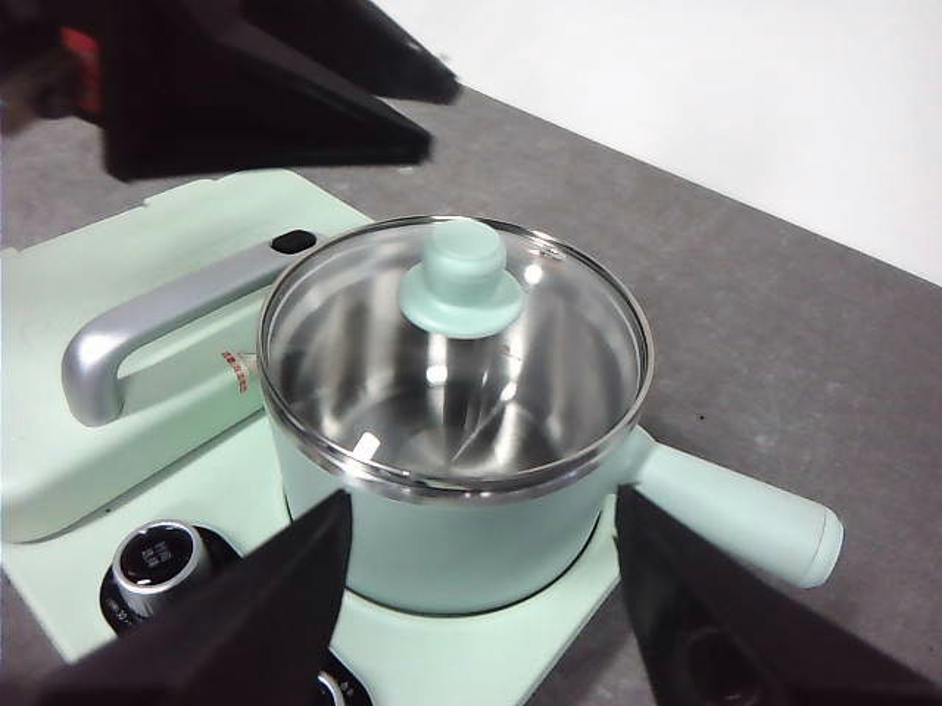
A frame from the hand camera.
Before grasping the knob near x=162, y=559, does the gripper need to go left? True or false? true
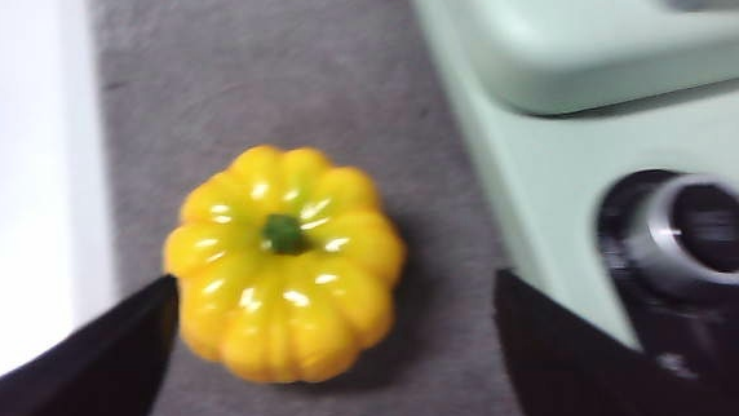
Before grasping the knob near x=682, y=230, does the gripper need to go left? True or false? false
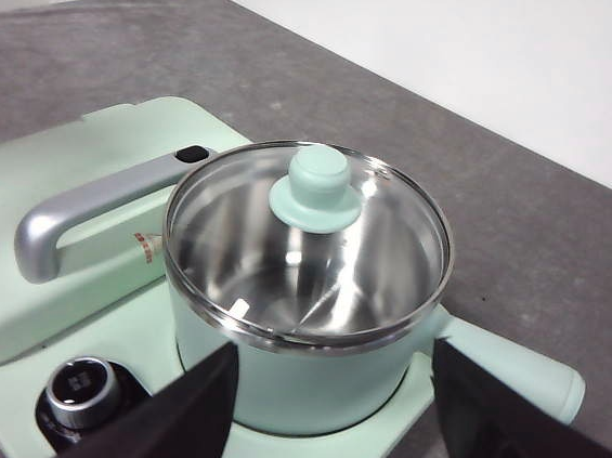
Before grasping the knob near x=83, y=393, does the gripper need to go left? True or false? true
